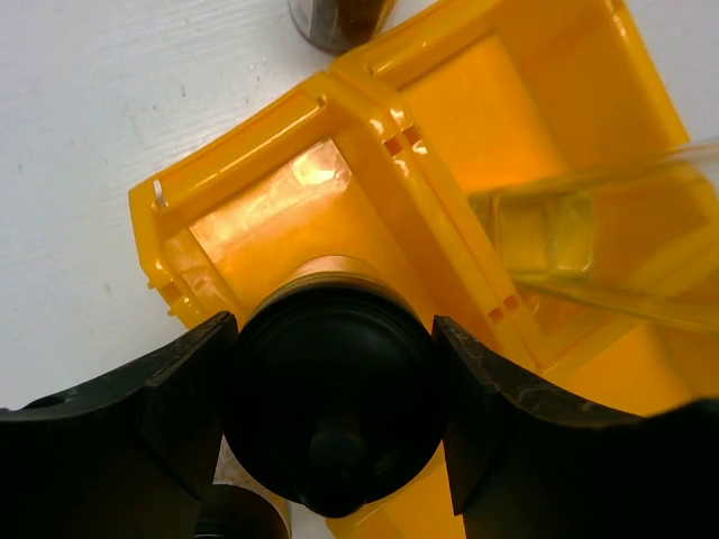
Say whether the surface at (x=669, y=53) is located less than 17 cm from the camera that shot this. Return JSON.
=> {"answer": false}
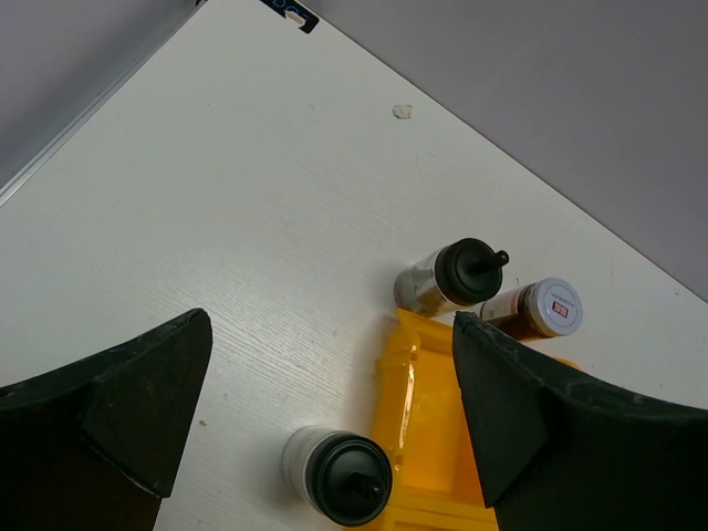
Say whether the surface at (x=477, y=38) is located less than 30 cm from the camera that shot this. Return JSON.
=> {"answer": false}
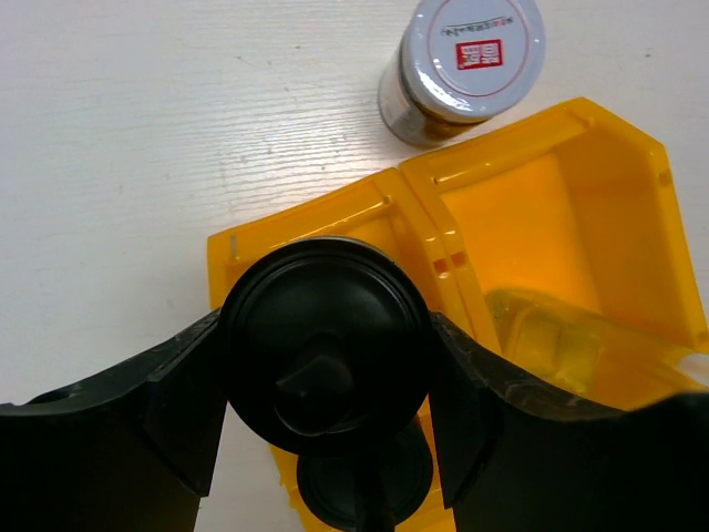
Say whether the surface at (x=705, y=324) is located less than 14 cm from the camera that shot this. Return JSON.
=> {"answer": false}
